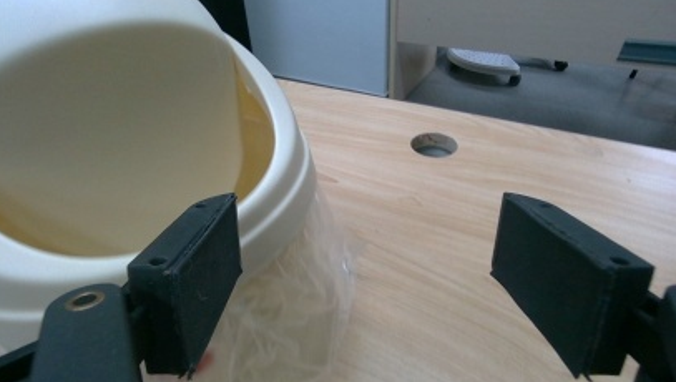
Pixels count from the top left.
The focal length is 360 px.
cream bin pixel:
(293, 186)
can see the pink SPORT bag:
false
